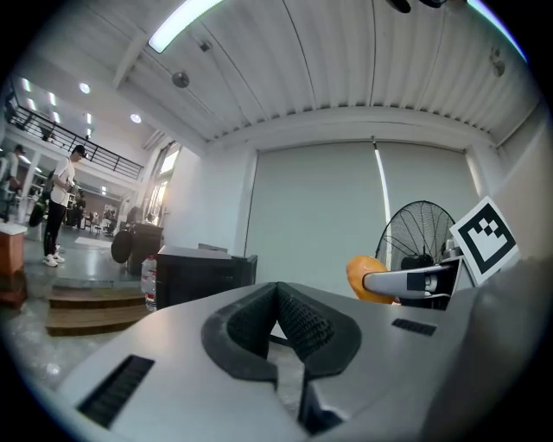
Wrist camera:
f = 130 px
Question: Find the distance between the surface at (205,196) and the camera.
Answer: 220 cm.

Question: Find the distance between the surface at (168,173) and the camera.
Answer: 395 cm.

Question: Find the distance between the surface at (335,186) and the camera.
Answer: 162 cm.

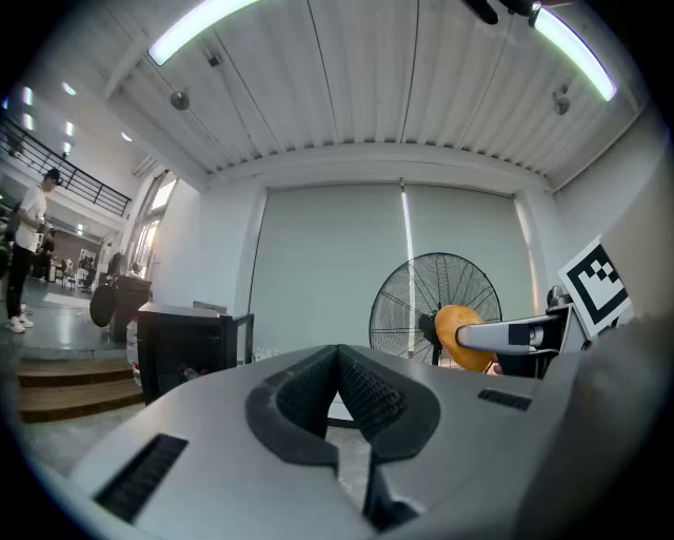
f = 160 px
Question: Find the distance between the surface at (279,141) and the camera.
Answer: 172 cm.

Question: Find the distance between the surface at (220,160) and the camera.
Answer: 191 cm.

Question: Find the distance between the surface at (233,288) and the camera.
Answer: 166 cm.

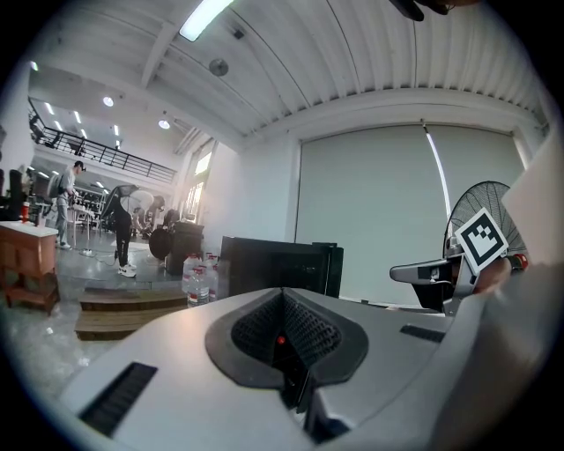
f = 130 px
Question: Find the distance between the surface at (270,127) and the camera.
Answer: 209 cm.

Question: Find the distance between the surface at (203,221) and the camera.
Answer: 308 cm.

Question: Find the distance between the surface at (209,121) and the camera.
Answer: 182 cm.

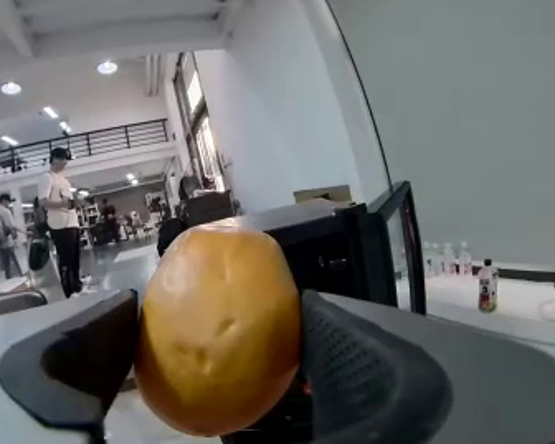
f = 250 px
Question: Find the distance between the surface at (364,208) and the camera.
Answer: 45 cm.

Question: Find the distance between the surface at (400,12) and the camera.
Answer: 110 cm.

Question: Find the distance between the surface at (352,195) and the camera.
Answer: 166 cm.

